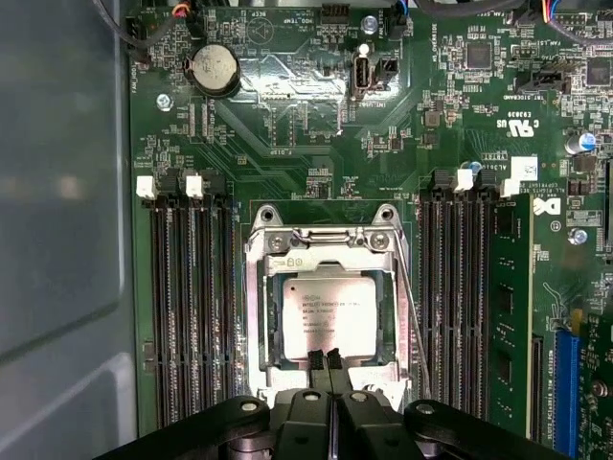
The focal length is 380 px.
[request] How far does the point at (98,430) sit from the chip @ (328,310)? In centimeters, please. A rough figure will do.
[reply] 11 centimeters
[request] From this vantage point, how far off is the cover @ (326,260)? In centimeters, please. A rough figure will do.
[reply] 17 centimeters
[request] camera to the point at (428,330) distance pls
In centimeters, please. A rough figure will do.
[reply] 18 centimeters
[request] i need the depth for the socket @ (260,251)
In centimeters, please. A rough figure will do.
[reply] 17 centimeters
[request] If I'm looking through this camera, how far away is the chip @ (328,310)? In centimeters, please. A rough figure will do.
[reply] 17 centimeters
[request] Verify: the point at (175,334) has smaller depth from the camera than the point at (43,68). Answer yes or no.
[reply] no
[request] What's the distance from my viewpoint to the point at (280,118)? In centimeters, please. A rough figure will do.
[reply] 17 centimeters
